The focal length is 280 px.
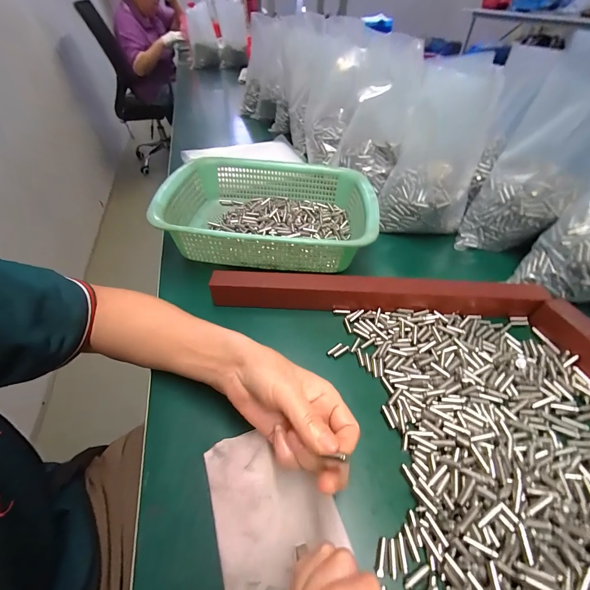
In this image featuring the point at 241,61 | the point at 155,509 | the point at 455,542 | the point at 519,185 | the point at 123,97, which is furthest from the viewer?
the point at 123,97

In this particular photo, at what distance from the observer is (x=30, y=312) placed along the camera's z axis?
0.229m

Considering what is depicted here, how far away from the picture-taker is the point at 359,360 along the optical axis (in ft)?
1.013

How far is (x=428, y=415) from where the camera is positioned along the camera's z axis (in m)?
0.259

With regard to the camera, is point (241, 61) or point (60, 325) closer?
point (60, 325)

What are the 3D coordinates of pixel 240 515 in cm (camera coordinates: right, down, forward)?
(-4.1, 16.7, 21.4)

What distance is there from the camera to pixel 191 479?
23.1cm

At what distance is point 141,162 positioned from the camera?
235.6 cm

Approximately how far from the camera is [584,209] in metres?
0.334

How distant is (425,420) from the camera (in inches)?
10.08

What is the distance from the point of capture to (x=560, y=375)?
0.962 ft

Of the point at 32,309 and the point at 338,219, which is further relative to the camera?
the point at 338,219

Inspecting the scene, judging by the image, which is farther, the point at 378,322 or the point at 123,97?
the point at 123,97

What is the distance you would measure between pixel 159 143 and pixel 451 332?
2619 mm

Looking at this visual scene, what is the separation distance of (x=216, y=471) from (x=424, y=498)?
0.166m

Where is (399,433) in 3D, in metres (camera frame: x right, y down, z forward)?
(0.095, 0.126, 0.256)

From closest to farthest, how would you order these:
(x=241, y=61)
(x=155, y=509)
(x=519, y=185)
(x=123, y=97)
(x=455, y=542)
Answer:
(x=455, y=542) → (x=155, y=509) → (x=519, y=185) → (x=241, y=61) → (x=123, y=97)

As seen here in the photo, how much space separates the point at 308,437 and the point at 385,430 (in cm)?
11.3

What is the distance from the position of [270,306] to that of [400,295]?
0.518 ft

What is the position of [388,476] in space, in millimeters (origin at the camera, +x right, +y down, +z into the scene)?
(78, 152, 237)

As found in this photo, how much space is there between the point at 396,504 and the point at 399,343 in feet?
0.501

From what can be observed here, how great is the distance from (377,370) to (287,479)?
0.443 ft

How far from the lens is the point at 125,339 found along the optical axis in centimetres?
27.7
